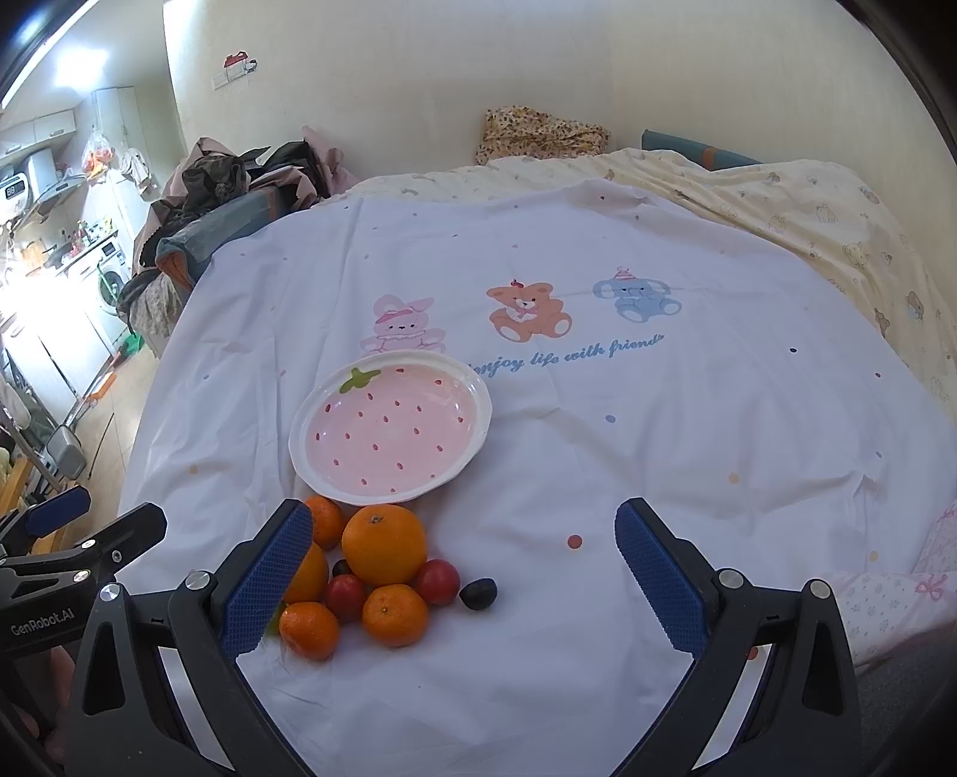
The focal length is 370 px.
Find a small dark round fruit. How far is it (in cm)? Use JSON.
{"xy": [477, 595], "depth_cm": 21.3}
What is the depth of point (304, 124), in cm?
115.4
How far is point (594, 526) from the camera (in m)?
0.25
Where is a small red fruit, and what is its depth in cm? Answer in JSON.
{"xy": [436, 584], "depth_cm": 22.3}
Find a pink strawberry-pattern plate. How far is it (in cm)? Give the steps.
Pixel: (396, 422)
Edges: (297, 473), (482, 380)
Span in pixels = sqrt((482 - 297)**2 + (473 - 380)**2) = 207 px
Actual span ~ 19.6 cm
Distance from the camera = focal length * actual span / span in pixels = 370 * 19.6 / 207 = 35.0 cm
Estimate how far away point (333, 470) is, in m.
0.32
